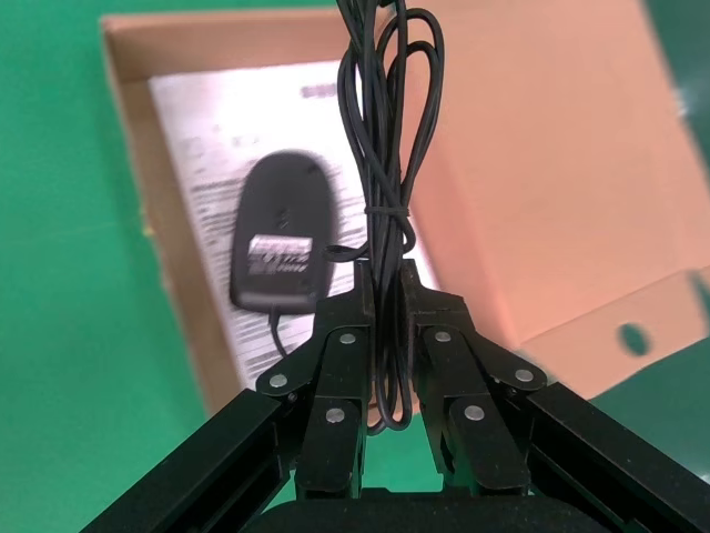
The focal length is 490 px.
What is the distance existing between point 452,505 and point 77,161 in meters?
0.306

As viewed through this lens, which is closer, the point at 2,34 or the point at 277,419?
the point at 277,419

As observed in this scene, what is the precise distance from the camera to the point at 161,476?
7.5 cm

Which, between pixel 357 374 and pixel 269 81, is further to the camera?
pixel 269 81

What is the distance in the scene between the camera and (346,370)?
102 mm

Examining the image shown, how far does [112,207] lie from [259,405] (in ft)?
0.815

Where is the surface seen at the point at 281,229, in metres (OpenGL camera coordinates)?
(-0.046, 0.023, -0.306)

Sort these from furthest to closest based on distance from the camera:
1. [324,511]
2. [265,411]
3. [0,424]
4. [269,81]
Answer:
[269,81]
[0,424]
[265,411]
[324,511]

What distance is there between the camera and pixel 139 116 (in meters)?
0.308

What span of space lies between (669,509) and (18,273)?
30.6cm

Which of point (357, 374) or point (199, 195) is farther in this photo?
point (199, 195)

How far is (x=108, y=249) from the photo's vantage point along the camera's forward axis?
0.946ft

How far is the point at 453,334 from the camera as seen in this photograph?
11.5 cm

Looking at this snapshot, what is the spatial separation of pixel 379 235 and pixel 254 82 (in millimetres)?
242

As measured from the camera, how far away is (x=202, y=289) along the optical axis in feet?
0.991

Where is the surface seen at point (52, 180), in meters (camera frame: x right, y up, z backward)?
(-0.179, 0.051, -0.284)

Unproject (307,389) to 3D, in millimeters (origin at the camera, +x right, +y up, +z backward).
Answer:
(-10, -26, -101)

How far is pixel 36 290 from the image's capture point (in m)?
0.268

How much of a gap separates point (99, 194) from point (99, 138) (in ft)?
0.123

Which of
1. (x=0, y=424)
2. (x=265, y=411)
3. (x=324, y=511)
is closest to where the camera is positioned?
(x=324, y=511)

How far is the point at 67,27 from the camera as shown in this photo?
30.9 centimetres

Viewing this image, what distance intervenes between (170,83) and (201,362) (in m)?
0.182

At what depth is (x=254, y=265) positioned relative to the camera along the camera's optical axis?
298 millimetres
